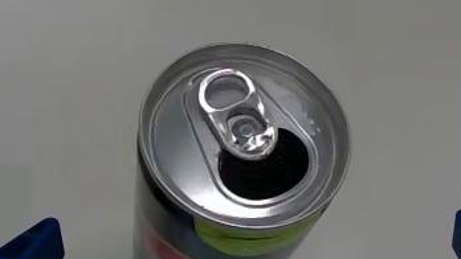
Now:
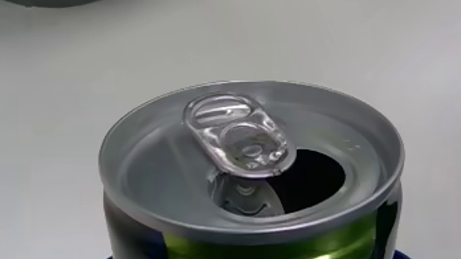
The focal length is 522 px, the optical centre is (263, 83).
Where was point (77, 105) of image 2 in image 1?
out of view
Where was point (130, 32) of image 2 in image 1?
out of view
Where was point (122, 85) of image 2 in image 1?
out of view
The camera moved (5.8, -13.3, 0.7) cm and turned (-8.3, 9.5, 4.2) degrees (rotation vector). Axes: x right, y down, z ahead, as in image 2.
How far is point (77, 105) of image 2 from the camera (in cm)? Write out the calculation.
Match in image 1: out of view, so can't triangulate
Depth ≈ 30.4 cm
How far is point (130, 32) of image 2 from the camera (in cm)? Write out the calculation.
Match in image 1: out of view, so can't triangulate
Depth ≈ 33.9 cm
